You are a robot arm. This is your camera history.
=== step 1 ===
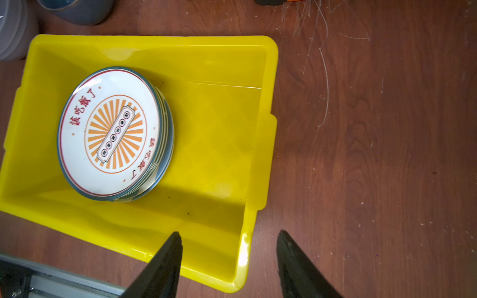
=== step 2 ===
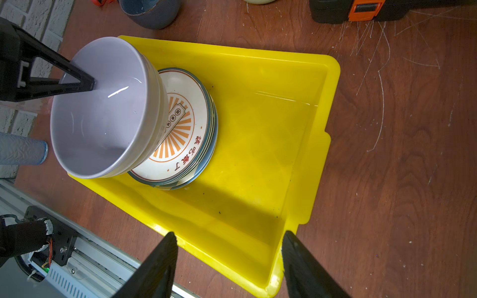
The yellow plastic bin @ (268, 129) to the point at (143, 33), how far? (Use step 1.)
Around 32.9cm, point to point.

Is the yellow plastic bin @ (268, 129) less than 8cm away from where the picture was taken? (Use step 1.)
No

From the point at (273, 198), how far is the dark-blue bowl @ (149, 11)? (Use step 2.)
roughly 41.0cm

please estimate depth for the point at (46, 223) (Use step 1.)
21.2cm, roughly.

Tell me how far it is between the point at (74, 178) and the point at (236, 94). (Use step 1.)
About 29.0cm apart.

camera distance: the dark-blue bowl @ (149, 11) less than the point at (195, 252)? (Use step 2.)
No

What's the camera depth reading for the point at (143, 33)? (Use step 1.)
About 33.3cm from the camera.

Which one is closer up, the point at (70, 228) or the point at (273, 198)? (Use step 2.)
The point at (273, 198) is closer to the camera.

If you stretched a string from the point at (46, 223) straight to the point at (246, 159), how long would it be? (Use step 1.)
About 27.3cm.

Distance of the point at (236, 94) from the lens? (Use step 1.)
Looks like 27.5cm.

